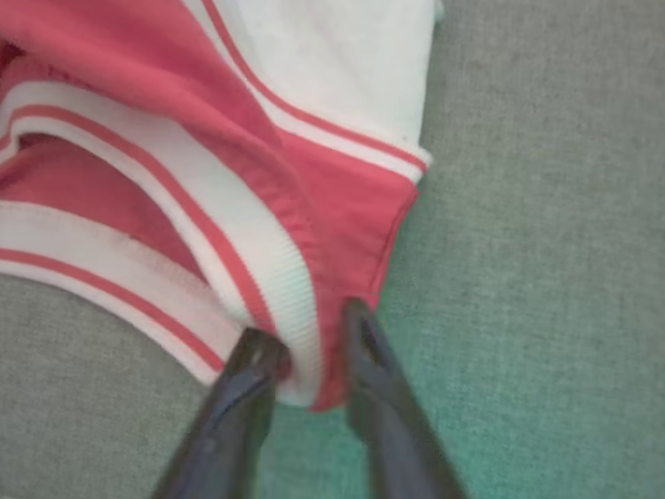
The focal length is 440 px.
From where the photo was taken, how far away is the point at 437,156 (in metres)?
0.130

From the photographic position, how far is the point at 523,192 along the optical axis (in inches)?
4.98

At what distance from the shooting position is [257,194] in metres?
0.102

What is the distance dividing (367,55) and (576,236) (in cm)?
7.9

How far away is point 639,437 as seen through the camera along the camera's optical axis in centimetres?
11.0

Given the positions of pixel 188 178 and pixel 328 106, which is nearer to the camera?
pixel 188 178

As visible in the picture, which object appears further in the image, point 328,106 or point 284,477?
point 328,106

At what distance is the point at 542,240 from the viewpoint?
0.400 feet

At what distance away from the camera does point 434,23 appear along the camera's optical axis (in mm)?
144

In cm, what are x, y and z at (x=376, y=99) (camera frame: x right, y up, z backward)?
(1.3, 4.4, -13.3)

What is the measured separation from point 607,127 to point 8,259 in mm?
183

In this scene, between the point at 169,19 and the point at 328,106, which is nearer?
the point at 169,19

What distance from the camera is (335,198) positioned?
0.121m

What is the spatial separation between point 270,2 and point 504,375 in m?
0.133

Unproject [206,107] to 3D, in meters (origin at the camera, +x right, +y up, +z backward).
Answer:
(-0.029, 0.032, -0.100)

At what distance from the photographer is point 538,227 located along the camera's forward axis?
12.3cm

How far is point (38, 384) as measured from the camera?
0.388 ft

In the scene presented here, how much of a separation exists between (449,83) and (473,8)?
30mm

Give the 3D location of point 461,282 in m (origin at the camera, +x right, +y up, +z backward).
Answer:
(0.035, -0.009, -0.120)

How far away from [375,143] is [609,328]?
7.9 centimetres
